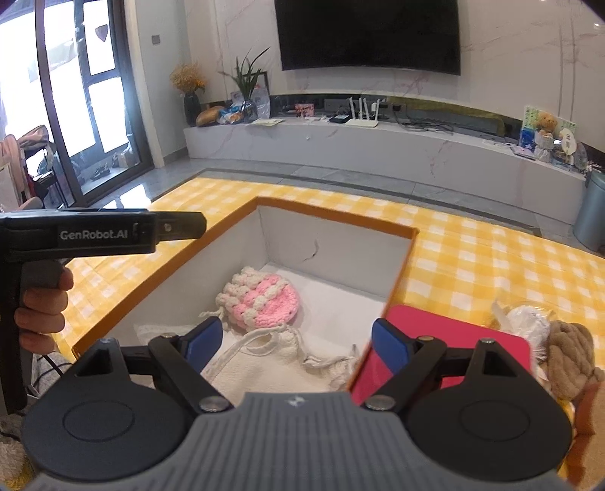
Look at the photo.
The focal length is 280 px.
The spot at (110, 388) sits 52 mm from the camera.
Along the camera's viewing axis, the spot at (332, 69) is 1531 mm out.
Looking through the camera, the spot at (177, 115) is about 2198 mm away.
